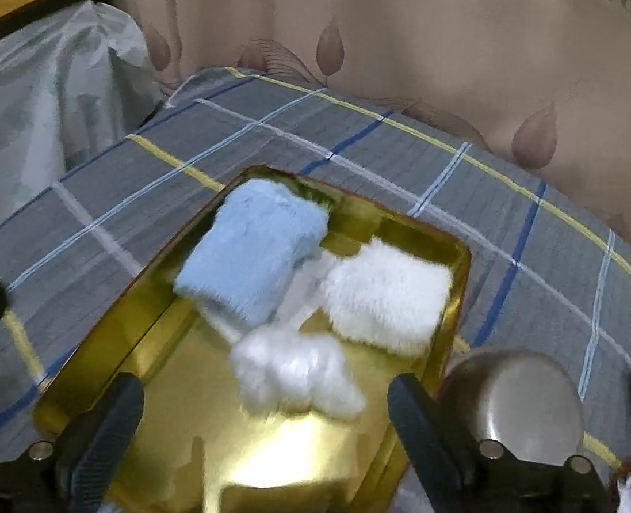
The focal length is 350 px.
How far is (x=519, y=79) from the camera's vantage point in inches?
11.93

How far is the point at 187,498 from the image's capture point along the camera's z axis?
0.502ft

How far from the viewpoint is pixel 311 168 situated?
1.108ft

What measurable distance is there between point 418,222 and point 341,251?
0.064 metres

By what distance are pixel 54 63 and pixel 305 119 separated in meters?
0.565

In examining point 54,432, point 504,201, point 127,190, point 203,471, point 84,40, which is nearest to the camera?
point 54,432

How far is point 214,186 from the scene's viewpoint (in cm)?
31.7

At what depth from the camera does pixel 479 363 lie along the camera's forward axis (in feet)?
0.670

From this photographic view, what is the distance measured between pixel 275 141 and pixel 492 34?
272 mm

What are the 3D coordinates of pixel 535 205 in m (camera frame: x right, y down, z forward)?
(0.243, -0.058, 0.332)

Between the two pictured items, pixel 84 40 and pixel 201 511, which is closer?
pixel 201 511

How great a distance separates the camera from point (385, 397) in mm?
203

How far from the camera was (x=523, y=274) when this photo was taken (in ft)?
0.908

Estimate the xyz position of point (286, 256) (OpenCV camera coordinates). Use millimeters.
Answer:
(-18, 0, 216)

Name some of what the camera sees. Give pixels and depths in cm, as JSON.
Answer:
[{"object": "gold tray", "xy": [267, 483], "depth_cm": 16.5}, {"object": "folded light-blue towel", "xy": [256, 252], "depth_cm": 21.2}, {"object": "smaller white fluffy wad", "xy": [297, 373], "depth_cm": 17.2}, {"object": "upturned steel bowl", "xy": [515, 402], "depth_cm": 16.5}]

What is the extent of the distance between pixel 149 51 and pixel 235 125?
26.8 cm

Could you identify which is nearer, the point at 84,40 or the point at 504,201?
the point at 504,201

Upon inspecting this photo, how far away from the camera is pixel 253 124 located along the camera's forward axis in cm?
39.0
